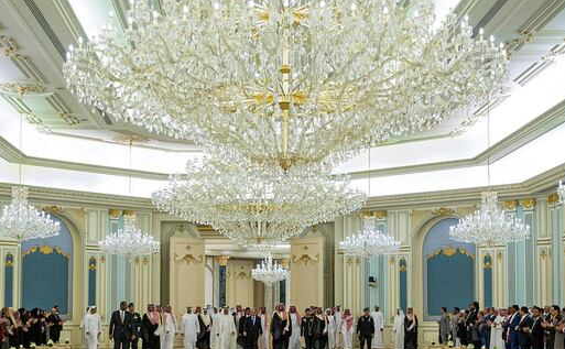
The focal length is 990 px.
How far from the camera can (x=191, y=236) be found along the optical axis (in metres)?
28.6

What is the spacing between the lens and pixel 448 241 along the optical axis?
85.4ft

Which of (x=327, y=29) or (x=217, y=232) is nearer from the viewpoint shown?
(x=327, y=29)

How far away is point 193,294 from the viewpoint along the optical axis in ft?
93.8

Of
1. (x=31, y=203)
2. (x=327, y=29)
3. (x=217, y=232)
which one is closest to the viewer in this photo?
(x=327, y=29)

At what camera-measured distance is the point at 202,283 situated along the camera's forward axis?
28.8 metres

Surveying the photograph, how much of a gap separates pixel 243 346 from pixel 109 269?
15.0 ft

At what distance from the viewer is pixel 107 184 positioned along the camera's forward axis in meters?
27.3

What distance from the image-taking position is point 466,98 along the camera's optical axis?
32.9 feet

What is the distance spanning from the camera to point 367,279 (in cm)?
2700

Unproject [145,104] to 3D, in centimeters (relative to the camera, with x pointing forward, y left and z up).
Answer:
(1034, 143, 74)

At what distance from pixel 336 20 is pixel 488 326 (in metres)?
13.0

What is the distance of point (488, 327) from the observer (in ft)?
68.4

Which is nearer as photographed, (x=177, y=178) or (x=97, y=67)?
(x=97, y=67)

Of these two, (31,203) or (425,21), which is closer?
(425,21)

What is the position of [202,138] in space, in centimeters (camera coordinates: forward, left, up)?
(1144, 93, 42)

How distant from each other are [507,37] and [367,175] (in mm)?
13316

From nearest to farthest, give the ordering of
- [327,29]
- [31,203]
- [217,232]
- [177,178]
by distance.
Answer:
[327,29]
[177,178]
[31,203]
[217,232]

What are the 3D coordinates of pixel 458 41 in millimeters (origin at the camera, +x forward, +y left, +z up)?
(9331, -1665, 1259)

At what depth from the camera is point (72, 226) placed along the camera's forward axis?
26230 millimetres

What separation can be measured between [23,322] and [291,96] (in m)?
13.0

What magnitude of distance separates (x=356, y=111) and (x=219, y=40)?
1844mm

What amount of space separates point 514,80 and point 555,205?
218 inches
